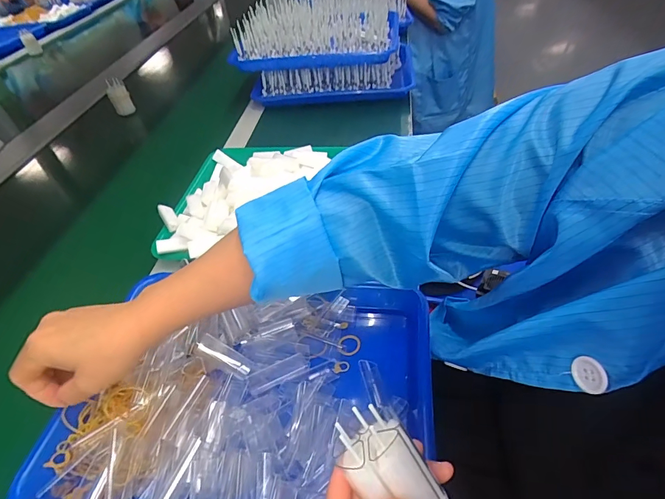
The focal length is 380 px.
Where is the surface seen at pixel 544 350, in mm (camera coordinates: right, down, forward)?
(130, 62, 235)

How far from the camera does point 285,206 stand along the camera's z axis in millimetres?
291

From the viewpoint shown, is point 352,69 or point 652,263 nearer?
point 652,263

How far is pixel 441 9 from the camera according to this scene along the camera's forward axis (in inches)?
45.78

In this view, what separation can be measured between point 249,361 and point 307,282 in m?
0.11

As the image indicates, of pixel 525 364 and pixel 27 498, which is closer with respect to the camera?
pixel 525 364

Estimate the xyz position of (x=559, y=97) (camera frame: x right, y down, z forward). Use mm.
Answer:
(129, -86, 217)

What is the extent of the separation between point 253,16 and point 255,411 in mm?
808

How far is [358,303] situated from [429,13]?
113.1cm

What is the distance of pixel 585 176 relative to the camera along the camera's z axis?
20.0 cm

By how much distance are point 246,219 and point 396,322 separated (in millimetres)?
201

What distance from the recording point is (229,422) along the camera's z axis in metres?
0.33

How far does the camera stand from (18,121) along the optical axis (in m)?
1.33

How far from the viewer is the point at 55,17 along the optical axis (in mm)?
1546

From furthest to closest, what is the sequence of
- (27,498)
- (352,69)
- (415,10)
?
(415,10), (352,69), (27,498)

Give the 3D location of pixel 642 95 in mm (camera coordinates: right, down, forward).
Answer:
(150, -74, 186)

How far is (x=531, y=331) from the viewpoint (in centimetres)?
22.8

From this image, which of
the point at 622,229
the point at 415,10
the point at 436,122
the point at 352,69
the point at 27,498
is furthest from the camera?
the point at 436,122

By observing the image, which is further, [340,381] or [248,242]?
[340,381]

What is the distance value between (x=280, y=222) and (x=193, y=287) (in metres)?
0.09

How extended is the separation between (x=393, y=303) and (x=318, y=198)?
0.18 m

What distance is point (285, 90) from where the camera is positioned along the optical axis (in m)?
0.82

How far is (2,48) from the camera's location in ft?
4.56
